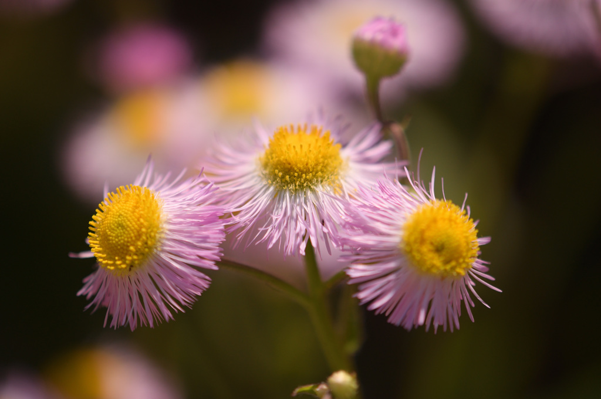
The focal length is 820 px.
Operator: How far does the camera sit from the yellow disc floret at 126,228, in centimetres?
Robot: 8.2 cm
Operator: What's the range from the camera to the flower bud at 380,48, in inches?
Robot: 3.7 in
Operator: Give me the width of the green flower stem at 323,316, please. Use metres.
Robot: 0.002 m
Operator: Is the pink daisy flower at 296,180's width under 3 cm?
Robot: Yes
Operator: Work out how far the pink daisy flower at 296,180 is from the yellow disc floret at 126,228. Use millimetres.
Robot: 18 mm
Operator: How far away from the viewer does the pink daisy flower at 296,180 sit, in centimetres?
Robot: 8.7 cm
